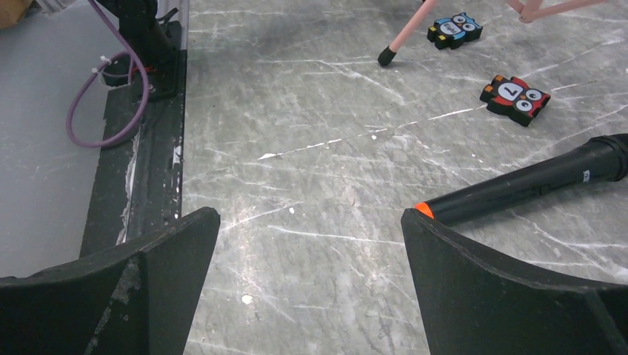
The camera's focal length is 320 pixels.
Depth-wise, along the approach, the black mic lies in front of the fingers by 135 millimetres.
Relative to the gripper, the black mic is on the right.
